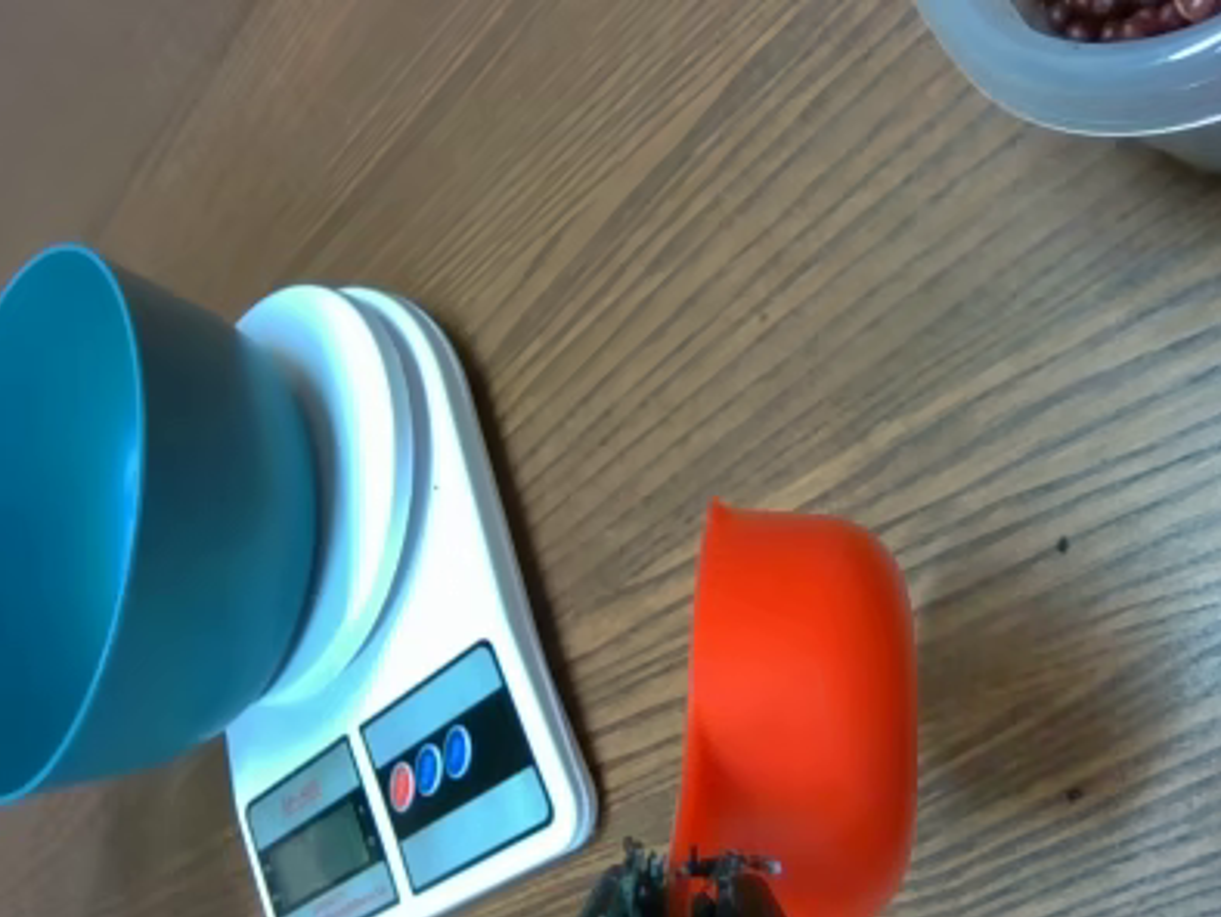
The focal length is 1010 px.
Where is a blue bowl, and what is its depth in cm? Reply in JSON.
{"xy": [60, 463], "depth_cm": 35.3}
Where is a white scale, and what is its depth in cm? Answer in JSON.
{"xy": [413, 788], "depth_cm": 30.2}
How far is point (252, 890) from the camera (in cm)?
38.3
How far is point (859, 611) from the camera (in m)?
0.133
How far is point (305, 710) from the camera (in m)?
0.334
